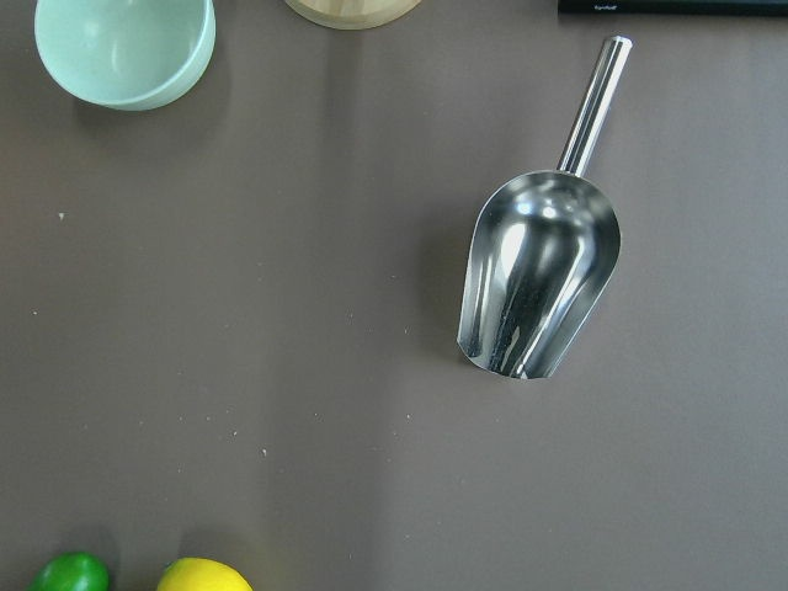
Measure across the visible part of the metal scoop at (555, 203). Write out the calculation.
Real size ≈ 8.3 cm
Opposite edges: (509, 180), (619, 235)
Apparent size = √((619 - 509)² + (235 - 180)²) = 123 px
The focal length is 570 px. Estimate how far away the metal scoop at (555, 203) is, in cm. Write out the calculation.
Depth = focal length · real size / apparent size = 570 · 8.3 / 123 = 38.5 cm
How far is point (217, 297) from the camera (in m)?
0.45
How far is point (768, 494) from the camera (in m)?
0.40
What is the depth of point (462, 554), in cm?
41.8
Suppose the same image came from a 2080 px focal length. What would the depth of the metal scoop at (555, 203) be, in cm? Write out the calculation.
Depth = focal length · real size / apparent size = 2080 · 8.3 / 123 = 140.4 cm
